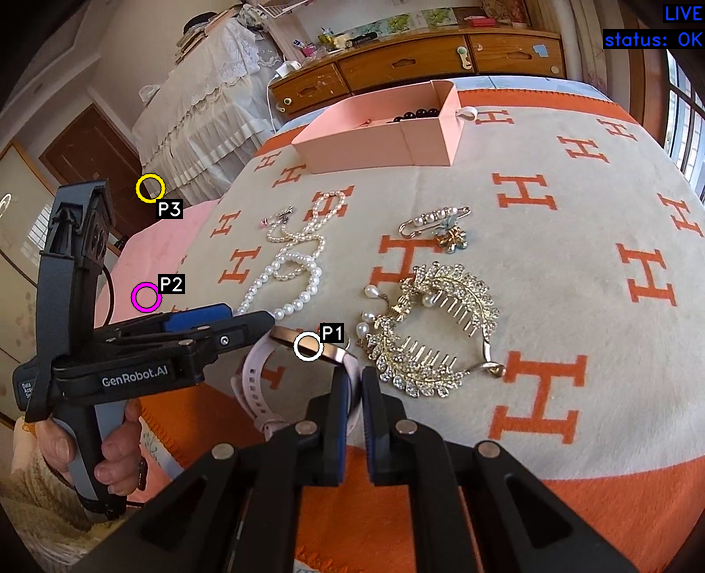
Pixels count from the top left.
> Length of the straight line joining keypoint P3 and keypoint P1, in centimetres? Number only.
248.7
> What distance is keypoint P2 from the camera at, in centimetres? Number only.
68.9
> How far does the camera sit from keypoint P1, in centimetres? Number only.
12.2
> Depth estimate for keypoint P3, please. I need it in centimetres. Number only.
164.7
